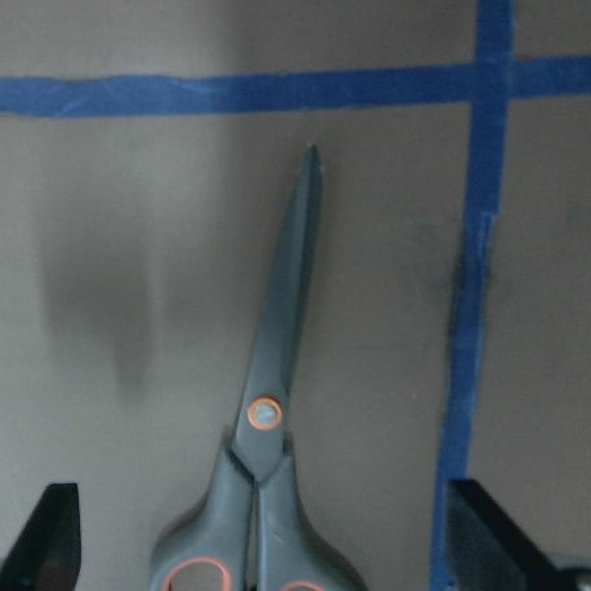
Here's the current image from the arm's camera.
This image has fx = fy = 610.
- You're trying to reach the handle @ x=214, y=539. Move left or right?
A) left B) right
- A
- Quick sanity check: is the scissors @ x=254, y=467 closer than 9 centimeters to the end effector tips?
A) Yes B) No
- A
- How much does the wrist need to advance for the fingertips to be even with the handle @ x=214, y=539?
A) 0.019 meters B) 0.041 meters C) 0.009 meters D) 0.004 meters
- B
